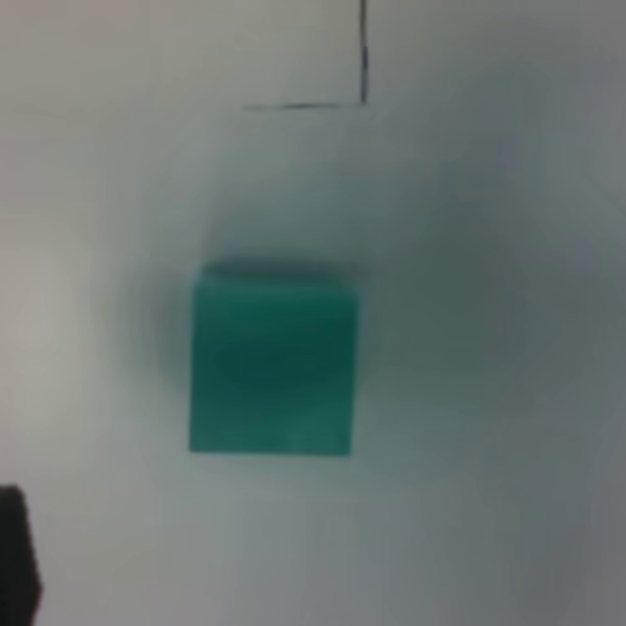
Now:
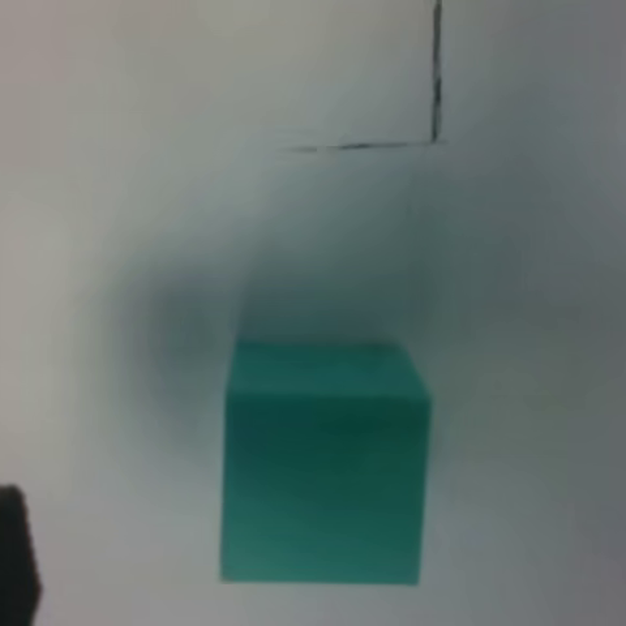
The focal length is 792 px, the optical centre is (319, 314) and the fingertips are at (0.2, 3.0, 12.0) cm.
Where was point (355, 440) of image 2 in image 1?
[297, 331]
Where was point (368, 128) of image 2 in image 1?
[308, 89]
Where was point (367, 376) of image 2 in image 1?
[308, 288]
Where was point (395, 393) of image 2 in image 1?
[328, 297]
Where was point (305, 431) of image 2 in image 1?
[259, 323]
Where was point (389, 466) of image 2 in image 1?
[324, 352]
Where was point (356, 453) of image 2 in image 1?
[298, 341]
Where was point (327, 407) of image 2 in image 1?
[276, 305]
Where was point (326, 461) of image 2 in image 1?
[275, 347]
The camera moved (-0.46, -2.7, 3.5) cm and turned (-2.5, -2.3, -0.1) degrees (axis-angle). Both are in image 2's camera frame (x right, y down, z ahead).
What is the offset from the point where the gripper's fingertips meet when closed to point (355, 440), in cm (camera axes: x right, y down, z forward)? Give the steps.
Match in image 1: (297, 331)
Lens distortion: small
Without the rotation = (297, 331) rotated by (2.5, 2.3, 0.1) degrees = (329, 296)
Parallax in y = 296 - 440 = -144 px
Pixels from centre = 296 - 314 = -18 px
Depth = (focal length * move down - pixels from centre * move ahead) / parallax = (792 * (-2.7) - (-18) * 3.5) / (-144) = (-2138.4 - (-63)) / (-144) = -2075.4 / (-144) = 14.4 cm
Right of the camera = (x - centre x) * depth / focal length = (355 - 319) * 14.4 / 792 = 0.7 cm
Down from the camera = (y - centre y) * depth / focal length = (440 - 314) * 14.4 / 792 = 2.3 cm
Offset = (right, down, depth) - fingertips = (0.7, 2.3, 14.4) - (0.2, 3.0, 12.0) = (0.5, -0.7, 2.4) cm
Between the fingers? no
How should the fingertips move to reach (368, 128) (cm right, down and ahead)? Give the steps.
Match in image 1: (308, 89)
Lens distortion: small
Without the rotation = (308, 89) rotated by (2.5, 2.3, 0.1) degrees = (340, 51)
Parallax in y = 51 - 128 = -77 px
Pixels from centre = 51 - 314 = -263 px
Depth = (focal length * move down - pixels from centre * move ahead) / parallax = (792 * (-2.7) - (-263) * 3.5) / (-77) = (-2138.4 - (-920.5)) / (-77) = -1217.9 / (-77) = 15.8 cm
Right of the camera = (x - centre x) * depth / focal length = (368 - 319) * 15.8 / 792 = 1.0 cm
Down from the camera = (y - centre y) * depth / focal length = (128 - 314) * 15.8 / 792 = -3.7 cm
Offset = (right, down, depth) - fingertips = (1.0, -3.7, 15.8) - (0.2, 3.0, 12.0) = (0.8, -6.7, 3.8) cm
Between the fingers? no
